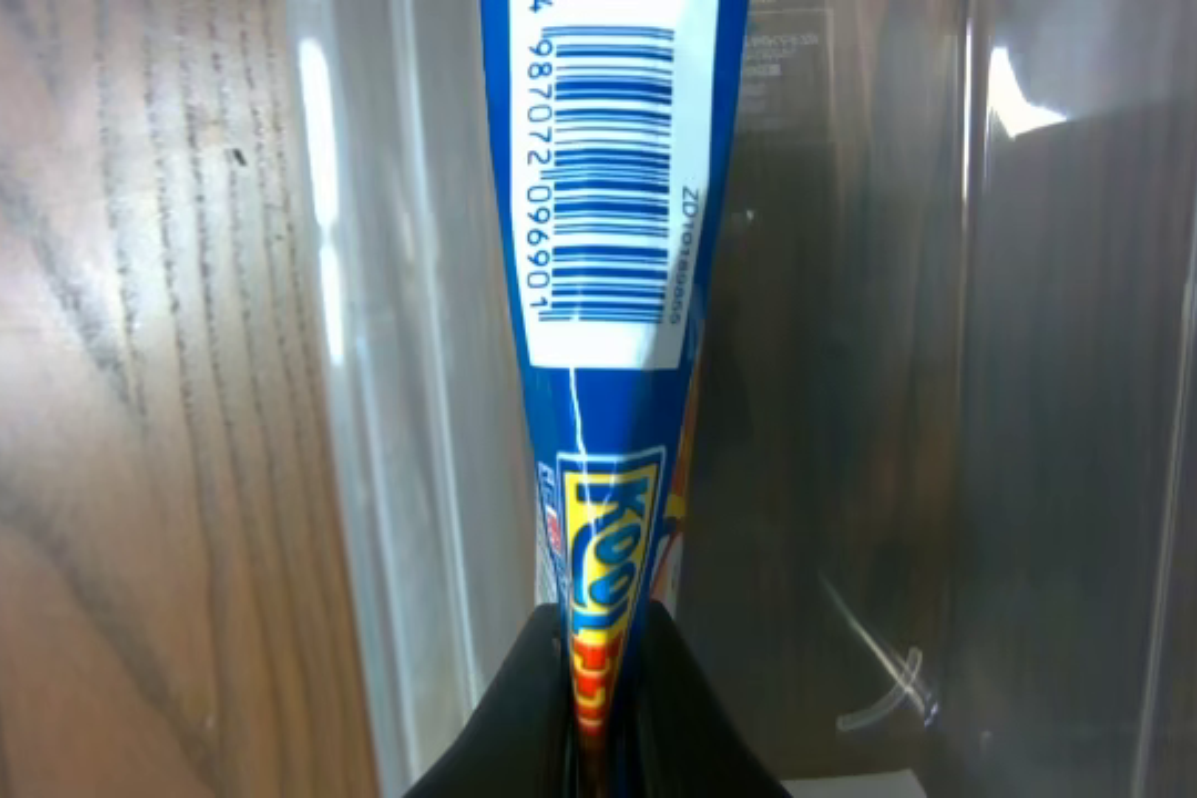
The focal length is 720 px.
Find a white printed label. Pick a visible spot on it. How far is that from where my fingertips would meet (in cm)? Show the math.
Where the fingertips would meet: pixel (597, 660), depth ≈ 9.5 cm
White printed label: pixel (612, 58), depth ≈ 6.7 cm
Forward = object depth − fingertip depth = 6.7 − 9.5 = -2.8 cm
Right of the fingertips ≈ 0.2 cm
Down from the fingertips ≈ -6.6 cm
Distance = √(forward² + right² + down²) = √((-2.8)² + 0.2² + (-6.6)²) = 7.2 cm
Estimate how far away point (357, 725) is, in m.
0.203
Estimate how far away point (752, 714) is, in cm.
20.5
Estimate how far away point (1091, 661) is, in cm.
20.5
